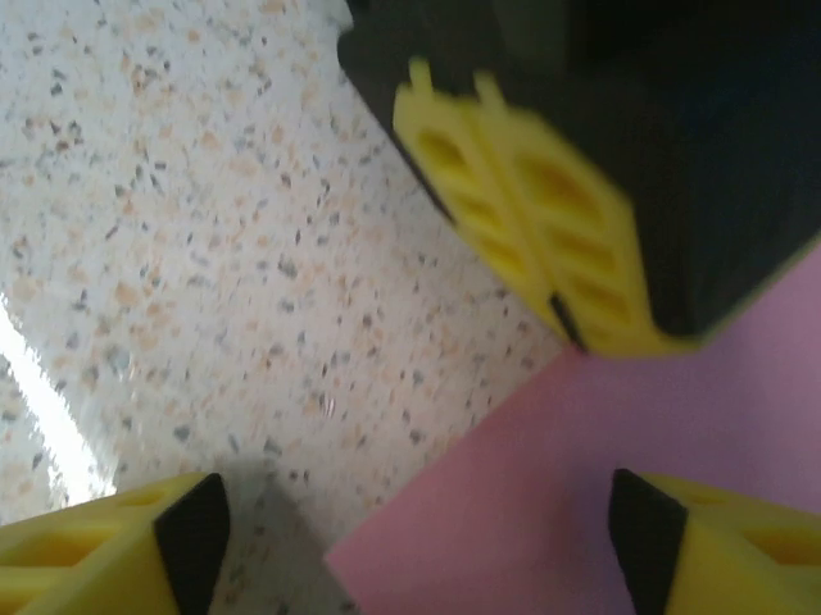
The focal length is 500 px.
Quick check: fingertips to the pink paper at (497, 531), along the approach axis, how far, in centimetres? Digits only.
0.7
For the fingertips to meet the bright glare strip, what sideways, vertical and forward/back shift is required, in centimetres?
6.6 left; 0.3 up; 0.4 forward
left or right of the jaws: the pink paper
right
